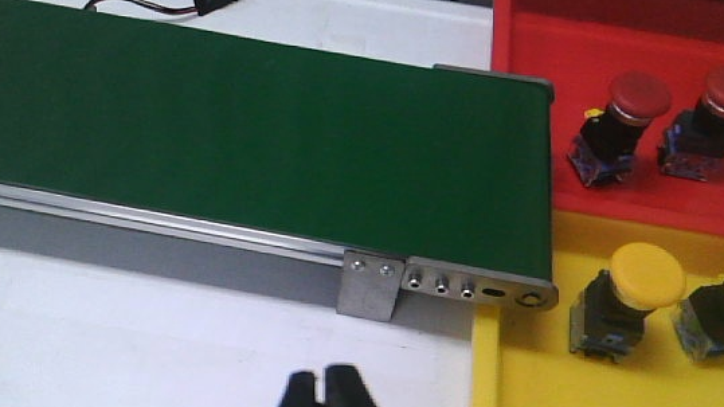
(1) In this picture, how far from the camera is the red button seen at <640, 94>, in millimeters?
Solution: 415
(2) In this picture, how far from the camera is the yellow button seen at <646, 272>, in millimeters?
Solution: 341
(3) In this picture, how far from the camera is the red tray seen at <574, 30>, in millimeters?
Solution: 568
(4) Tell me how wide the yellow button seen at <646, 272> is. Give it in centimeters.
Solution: 3.6
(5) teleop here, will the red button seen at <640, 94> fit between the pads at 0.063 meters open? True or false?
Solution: true
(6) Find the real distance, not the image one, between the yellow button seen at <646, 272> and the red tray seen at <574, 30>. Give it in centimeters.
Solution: 30.3
